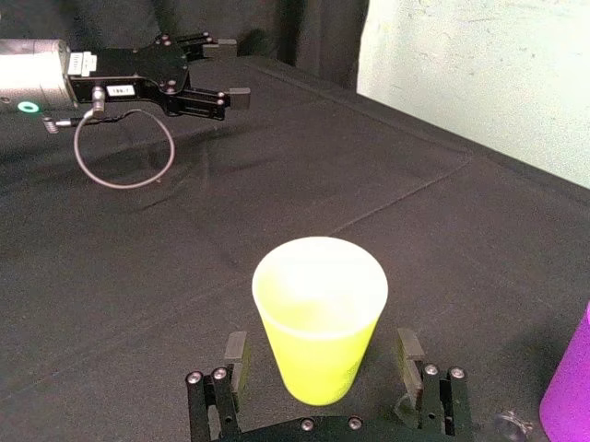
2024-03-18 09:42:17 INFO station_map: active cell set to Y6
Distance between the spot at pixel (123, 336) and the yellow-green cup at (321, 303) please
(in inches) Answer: 5.7 inches.
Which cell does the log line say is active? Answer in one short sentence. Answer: The active cell is Y6.
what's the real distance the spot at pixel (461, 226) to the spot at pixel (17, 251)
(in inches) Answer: 15.6 inches.
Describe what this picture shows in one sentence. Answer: A yellow-green cup stands between the open fingers of a gripper on a dark cloth, with another robot gripper at the upper left and part of a purple object at the right edge.
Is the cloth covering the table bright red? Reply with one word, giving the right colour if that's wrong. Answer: Black
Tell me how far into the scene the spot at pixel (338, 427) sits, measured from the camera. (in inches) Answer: 4.6 inches.
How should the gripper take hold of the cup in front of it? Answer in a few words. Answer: Gently, by its opposite sides.
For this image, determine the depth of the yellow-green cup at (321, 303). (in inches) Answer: 7.8 inches.
